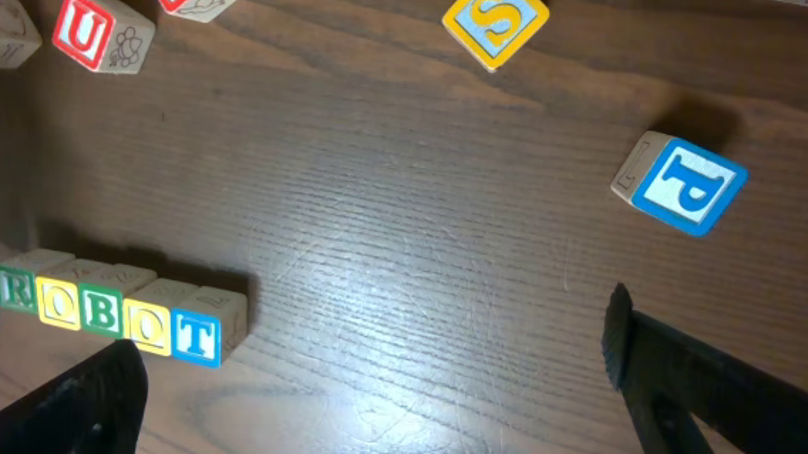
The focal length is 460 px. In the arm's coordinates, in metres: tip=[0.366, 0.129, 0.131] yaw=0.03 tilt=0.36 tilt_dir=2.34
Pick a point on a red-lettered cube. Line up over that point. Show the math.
Red-lettered cube: pixel (103, 33)
Spot straight below the gripper: (433, 221)
Gap right in the picture ≈ -0.153 m
Gap up in the picture ≈ 0.090 m
Picture right, in the arm's axes = (cos(yaw), sin(yaw)) = (cos(0.03), sin(0.03)) = (1.000, 0.030)
Picture up, in the arm's axes = (-sin(yaw), cos(yaw)) = (-0.030, 1.000)
Move = gap right × picture right + gap up × picture up = -0.153 × (1.000, 0.030) + 0.090 × (-0.030, 1.000) = (-0.156, 0.085) m
New position = tip + move = (0.366, 0.129) + (-0.156, 0.085) = (0.210, 0.214) m
Length of the move = √((-0.156)² + 0.085²) = 0.178 m
Lined up already (within 0.02 m)? 0.178 ≥ 0.02, so no
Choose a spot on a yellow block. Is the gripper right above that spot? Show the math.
Yellow block: pixel (59, 295)
Spot straight below the gripper: (433, 221)
Gap right in the picture ≈ -0.207 m
Gap up in the picture ≈ -0.050 m
Picture right, in the arm's axes = (cos(yaw), sin(yaw)) = (cos(0.03), sin(0.03)) = (1.000, 0.030)
Picture up, in the arm's axes = (-sin(yaw), cos(yaw)) = (-0.030, 1.000)
Move = gap right × picture right + gap up × picture up = -0.207 × (1.000, 0.030) + (-0.050) × (-0.030, 1.000) = (-0.205, -0.056) m
New position = tip + move = (0.366, 0.129) + (-0.205, -0.056) = (0.161, 0.073) m
Length of the move = √((-0.205)² + (-0.056)²) = 0.213 m
Lined up (within 0.02 m)? 0.213 ≥ 0.02, so no
